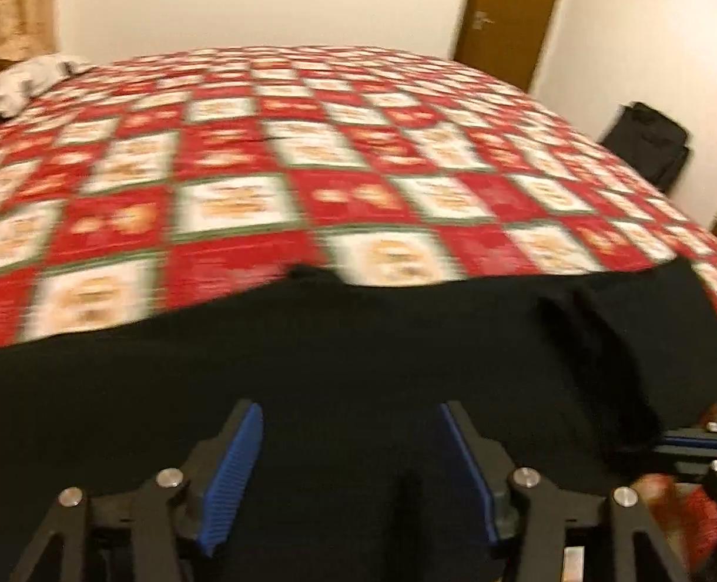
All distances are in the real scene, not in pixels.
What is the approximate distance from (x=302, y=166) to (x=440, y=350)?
0.22 m

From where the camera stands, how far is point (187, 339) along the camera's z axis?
0.14 m

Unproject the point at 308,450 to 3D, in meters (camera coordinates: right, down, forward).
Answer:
(-0.019, 0.061, 0.127)

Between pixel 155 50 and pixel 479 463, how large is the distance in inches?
90.92

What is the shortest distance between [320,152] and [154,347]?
0.907ft

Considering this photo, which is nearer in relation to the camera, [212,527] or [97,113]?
[212,527]

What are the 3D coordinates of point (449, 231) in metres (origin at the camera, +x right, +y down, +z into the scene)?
(0.074, -0.049, 0.283)

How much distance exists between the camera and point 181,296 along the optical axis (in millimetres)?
181

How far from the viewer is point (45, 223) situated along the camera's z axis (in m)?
0.21

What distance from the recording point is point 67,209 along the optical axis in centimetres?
22.4

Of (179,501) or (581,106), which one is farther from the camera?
(581,106)

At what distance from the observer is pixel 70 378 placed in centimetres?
11.4

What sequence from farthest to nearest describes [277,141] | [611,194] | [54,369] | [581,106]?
1. [581,106]
2. [611,194]
3. [277,141]
4. [54,369]

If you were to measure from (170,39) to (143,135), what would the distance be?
1856mm

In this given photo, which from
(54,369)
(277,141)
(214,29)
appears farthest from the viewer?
(214,29)

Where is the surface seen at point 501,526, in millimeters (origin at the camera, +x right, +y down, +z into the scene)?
(30, 48, 59)

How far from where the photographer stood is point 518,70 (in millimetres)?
2334

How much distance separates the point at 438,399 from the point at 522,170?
0.40 meters

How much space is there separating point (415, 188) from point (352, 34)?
2193mm

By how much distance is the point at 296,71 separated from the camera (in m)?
0.67

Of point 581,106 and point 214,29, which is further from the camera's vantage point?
point 581,106

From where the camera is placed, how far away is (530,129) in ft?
2.08

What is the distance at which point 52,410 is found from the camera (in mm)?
104
